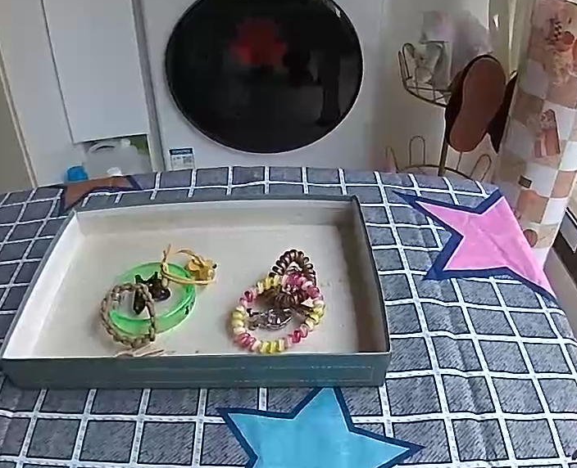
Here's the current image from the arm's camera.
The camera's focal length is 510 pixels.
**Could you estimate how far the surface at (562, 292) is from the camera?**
1.191 m

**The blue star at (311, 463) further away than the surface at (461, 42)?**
no

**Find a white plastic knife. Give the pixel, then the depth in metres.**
not in frame

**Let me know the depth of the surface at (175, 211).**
0.513 m

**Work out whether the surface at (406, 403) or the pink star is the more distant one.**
the pink star

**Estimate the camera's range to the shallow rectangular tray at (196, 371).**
0.340 m

